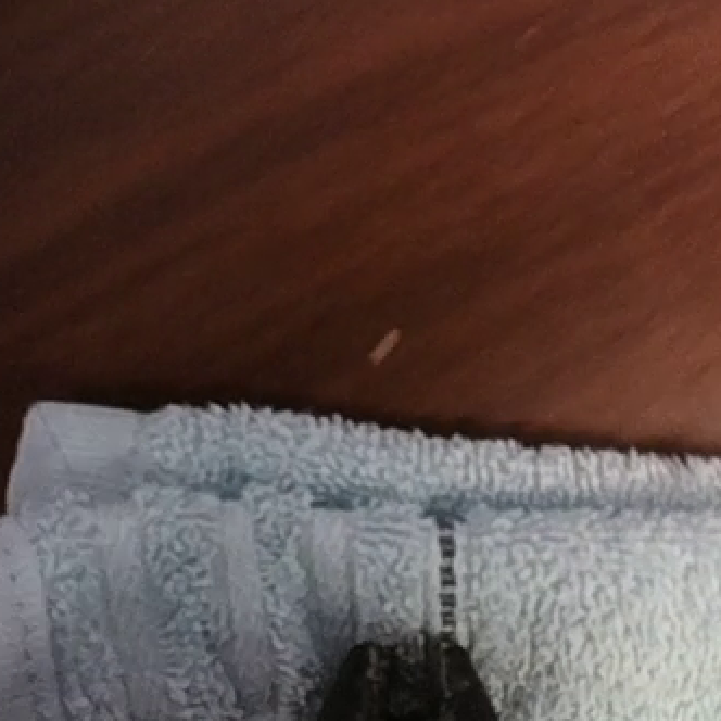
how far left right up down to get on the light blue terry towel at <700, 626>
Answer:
To line the gripper up with the light blue terry towel at <700, 626>, it should move 42 millimetres to the right and 5 millimetres up.
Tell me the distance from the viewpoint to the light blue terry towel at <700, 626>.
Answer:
The depth of the light blue terry towel at <700, 626> is 93 millimetres.
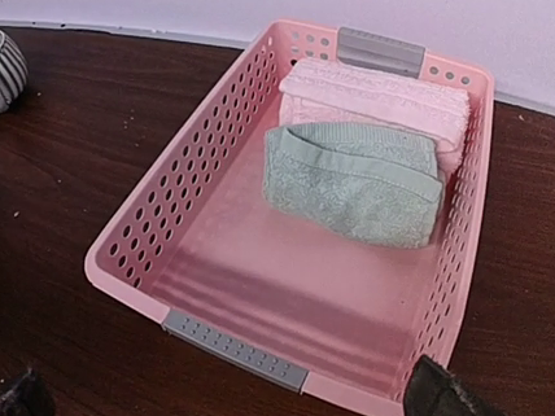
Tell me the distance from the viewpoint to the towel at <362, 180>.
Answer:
The depth of the towel at <362, 180> is 300 millimetres.
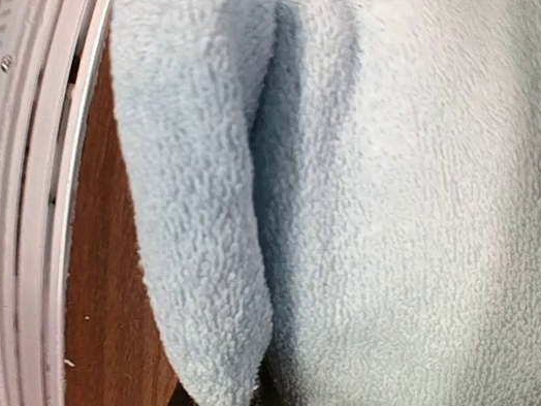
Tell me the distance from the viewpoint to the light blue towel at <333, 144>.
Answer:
The depth of the light blue towel at <333, 144> is 80 millimetres.
